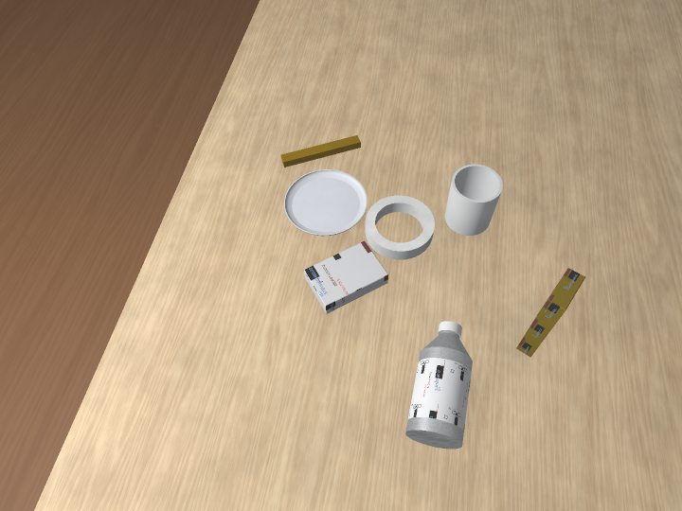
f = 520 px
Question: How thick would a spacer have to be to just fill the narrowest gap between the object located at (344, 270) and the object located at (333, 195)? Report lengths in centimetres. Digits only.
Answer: 4.0

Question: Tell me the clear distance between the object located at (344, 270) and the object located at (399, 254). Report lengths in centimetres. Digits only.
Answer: 1.1

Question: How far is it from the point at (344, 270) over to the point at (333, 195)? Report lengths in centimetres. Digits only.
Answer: 16.0

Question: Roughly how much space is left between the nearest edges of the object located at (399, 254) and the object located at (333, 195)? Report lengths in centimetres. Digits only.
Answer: 0.8

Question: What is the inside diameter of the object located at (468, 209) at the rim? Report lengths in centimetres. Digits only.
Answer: 6.5

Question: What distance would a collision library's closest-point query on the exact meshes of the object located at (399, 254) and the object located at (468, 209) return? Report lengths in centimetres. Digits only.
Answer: 2.4

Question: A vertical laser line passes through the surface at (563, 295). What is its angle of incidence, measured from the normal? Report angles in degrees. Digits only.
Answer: 0

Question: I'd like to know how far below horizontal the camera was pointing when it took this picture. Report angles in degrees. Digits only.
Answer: 58

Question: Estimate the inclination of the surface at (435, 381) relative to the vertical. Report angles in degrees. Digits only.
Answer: 71

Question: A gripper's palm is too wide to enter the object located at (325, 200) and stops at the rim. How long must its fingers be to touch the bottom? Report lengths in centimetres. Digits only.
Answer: 0.8

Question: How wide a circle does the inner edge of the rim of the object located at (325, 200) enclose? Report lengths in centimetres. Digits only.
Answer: 13.2

